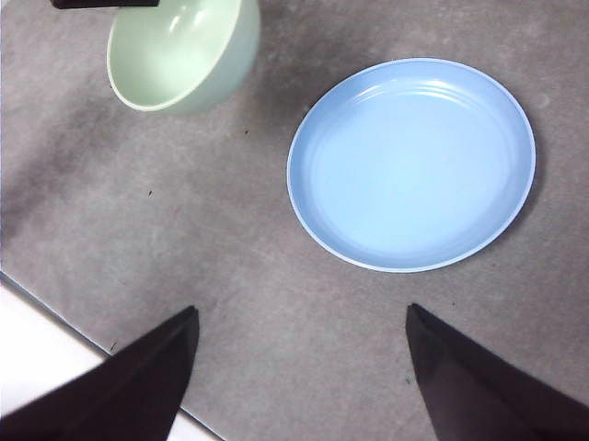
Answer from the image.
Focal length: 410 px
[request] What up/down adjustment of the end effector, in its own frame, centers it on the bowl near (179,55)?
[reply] up 7.4 cm
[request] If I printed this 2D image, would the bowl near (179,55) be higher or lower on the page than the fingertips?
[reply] higher
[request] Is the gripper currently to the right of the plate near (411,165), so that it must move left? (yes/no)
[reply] no
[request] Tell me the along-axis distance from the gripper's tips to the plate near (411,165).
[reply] 25.2 cm
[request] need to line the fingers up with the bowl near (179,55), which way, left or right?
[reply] left
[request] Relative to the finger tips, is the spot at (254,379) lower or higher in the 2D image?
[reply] lower
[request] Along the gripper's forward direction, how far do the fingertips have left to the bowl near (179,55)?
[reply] 28.3 cm
